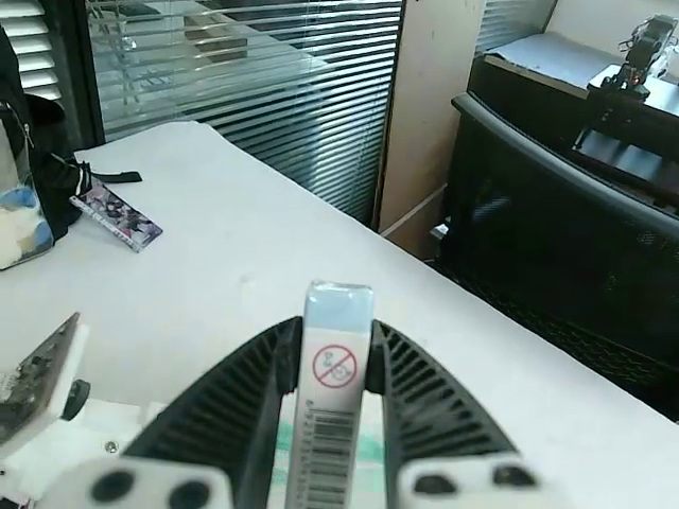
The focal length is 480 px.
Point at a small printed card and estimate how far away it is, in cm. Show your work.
Location: (117, 215)
Opposite edges: (87, 193), (150, 242)
Size in pixels = √((150 − 87)² + (242 − 193)²) = 80 px
Physical size ≈ 9.2 cm
Distance from the camera = focal length × physical size ÷ size in pixels = 480 × 9.2 ÷ 80 = 55.2 cm
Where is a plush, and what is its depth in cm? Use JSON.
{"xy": [23, 213], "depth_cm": 49.6}
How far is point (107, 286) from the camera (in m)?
0.53
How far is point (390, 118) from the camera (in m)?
1.17
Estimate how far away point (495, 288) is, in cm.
76.6
